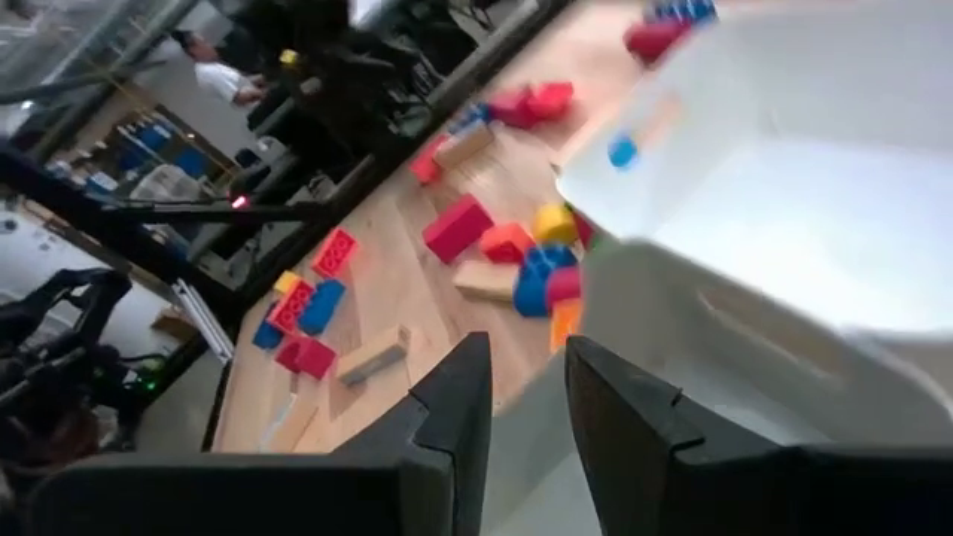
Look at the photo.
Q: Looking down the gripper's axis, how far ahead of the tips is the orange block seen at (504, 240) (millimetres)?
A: 257 mm.
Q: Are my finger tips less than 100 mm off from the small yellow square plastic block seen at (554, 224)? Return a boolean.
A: False
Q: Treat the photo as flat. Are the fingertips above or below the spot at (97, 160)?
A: Below.
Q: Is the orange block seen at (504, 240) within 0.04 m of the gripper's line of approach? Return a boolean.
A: False
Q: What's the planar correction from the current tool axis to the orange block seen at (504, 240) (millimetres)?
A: Right 5 mm; down 53 mm.
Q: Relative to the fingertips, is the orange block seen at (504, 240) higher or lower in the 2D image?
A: Higher.
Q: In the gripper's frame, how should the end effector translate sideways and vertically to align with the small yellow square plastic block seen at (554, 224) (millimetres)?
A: Right 40 mm; down 35 mm.
